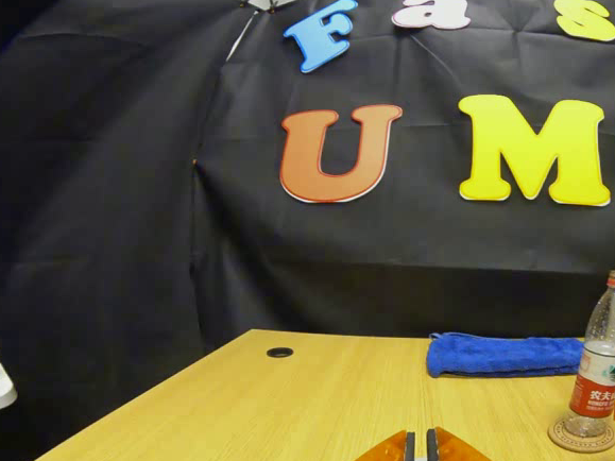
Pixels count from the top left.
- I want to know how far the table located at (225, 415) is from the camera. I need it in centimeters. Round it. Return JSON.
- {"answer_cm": 37}
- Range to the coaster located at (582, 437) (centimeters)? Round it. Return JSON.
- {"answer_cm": 21}
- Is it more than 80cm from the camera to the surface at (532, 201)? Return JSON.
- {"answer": false}
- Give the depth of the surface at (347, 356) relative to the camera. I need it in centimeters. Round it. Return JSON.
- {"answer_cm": 59}
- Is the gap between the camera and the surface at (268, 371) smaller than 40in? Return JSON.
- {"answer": true}
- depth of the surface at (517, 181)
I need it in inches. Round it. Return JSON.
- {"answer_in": 24}
